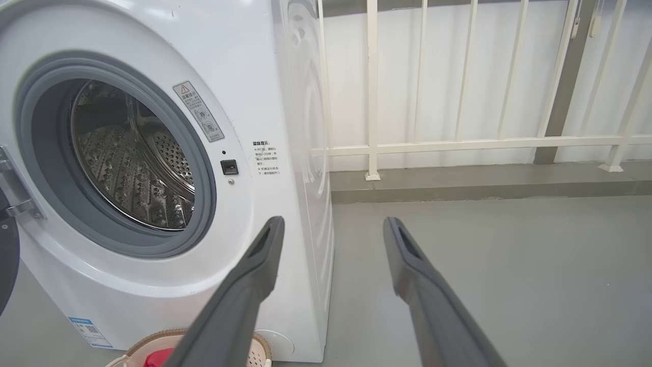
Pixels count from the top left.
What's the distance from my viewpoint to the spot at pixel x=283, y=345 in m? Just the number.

0.476

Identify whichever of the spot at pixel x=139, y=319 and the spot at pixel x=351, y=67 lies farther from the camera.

spot at pixel x=351, y=67

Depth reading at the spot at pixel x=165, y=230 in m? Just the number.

0.512

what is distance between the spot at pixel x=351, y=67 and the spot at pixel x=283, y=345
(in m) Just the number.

1.008

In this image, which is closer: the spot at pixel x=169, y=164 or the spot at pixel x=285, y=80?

spot at pixel x=285, y=80

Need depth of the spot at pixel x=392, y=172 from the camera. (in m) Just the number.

1.262

